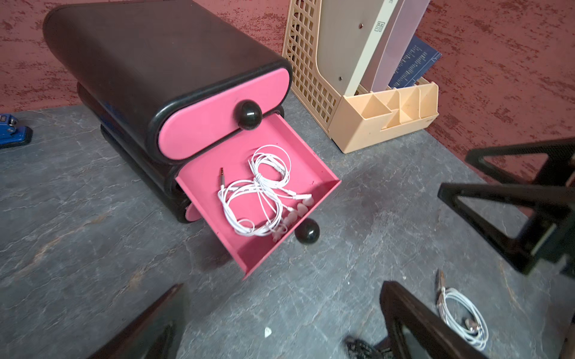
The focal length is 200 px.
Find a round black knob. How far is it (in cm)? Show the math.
Location: (248, 111)
Edges: (236, 120), (260, 109)
Size in the image = √((260 − 236)² + (120 − 109)²) = 26 px
Actual size ≈ 2.8 cm
Depth = focal length × actual size / size in the image = 200 × 2.8 / 26 = 21.5 cm
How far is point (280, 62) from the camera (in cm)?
23.9
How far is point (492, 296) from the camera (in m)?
0.322
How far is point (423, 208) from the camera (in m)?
0.403
